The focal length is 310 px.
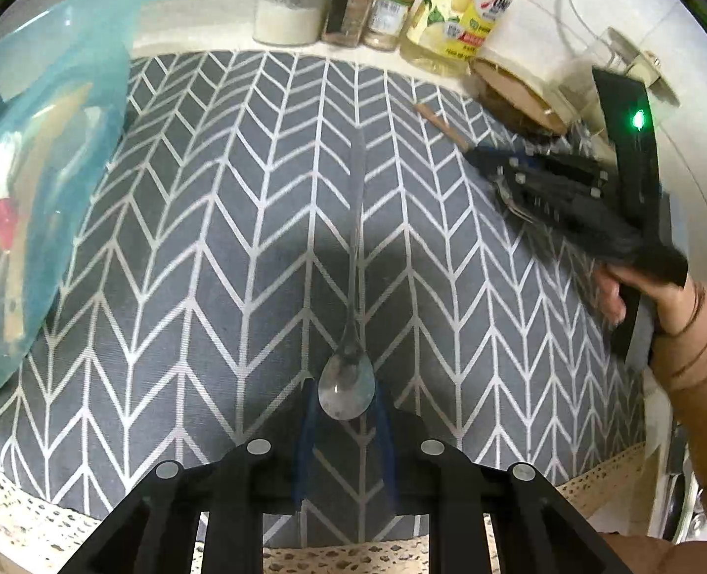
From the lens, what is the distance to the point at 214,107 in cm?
17.7

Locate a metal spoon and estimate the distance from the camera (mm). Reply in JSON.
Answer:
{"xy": [347, 390], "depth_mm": 128}

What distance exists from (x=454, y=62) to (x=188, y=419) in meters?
0.40

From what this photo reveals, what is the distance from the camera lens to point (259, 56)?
0.21 meters

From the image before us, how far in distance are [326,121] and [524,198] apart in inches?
5.60

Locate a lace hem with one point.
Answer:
[11,501]

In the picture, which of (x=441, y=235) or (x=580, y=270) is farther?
(x=580, y=270)

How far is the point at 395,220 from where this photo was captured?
17.7 centimetres

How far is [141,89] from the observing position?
6.66 inches

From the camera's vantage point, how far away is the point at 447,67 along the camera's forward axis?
0.904 feet

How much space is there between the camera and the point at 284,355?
13.2 cm

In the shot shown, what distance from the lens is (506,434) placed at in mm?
148

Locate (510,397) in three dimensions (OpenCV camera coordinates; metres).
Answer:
(0.096, 0.065, 0.157)

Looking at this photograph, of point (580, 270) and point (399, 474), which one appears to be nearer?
point (399, 474)

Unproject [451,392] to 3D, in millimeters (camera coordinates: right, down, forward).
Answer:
(52, 55, 147)

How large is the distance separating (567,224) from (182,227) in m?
0.20

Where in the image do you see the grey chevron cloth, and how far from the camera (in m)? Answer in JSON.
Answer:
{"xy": [228, 253], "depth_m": 0.142}

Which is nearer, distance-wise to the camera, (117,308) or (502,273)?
(117,308)

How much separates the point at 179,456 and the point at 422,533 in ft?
0.41

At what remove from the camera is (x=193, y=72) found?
186 mm
